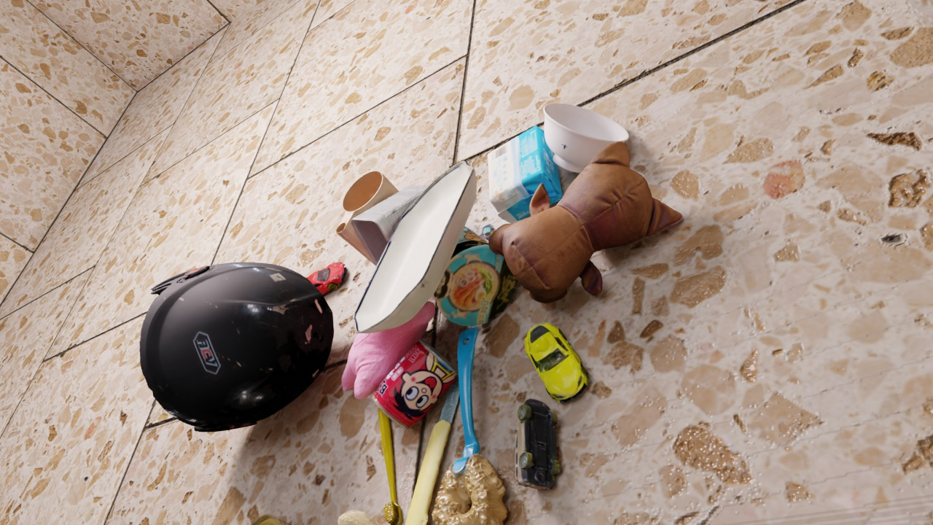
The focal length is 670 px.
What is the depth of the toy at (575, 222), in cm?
77.7
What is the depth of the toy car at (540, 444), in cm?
68.2
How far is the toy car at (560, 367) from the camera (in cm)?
73.8
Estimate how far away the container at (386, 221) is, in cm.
99.2
